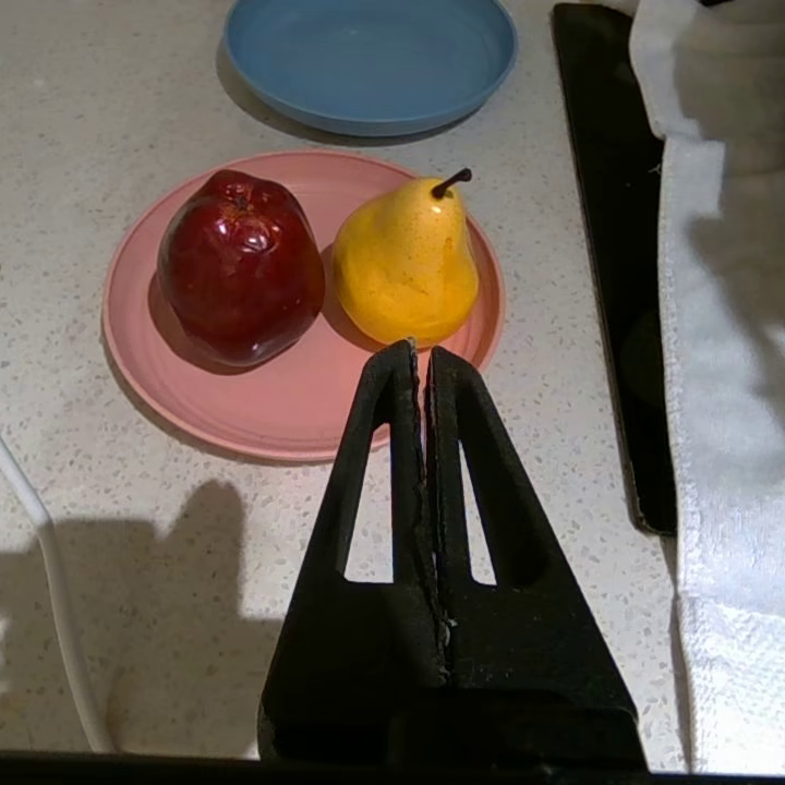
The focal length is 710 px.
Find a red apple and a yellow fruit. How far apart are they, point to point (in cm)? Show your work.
Red apple: at (241, 281), depth ≈ 29.2 cm
Yellow fruit: at (401, 252), depth ≈ 30.8 cm
Offset in the image plane ≈ 6.9 cm
Depth offset = 30.8 - 29.2 = 1.6 cm
Straight-line distance = √(offset in the image plane² + depth offset²) = √(6.9² + 1.6²) = 7.1 cm
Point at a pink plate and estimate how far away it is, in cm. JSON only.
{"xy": [270, 410], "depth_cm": 33.8}
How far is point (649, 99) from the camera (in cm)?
48.2
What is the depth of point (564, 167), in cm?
45.4
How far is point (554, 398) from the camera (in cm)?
35.7
